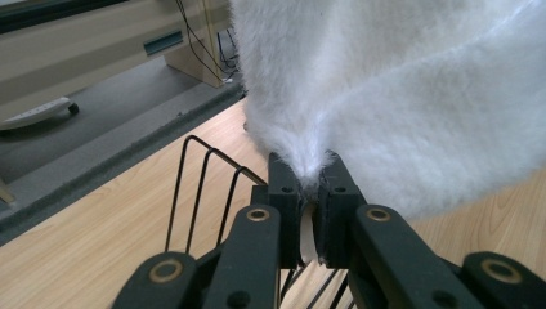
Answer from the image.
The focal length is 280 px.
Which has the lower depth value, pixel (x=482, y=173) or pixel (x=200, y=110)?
pixel (x=482, y=173)
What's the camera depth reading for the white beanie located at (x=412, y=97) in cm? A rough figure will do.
~11cm
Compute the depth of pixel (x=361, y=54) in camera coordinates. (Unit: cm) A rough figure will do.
~12cm
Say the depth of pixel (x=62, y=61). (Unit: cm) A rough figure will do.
~109cm
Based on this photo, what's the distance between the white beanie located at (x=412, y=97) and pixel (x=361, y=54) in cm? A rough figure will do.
~3cm
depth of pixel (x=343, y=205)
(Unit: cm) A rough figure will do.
~8cm
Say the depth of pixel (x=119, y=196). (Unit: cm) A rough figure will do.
~41cm
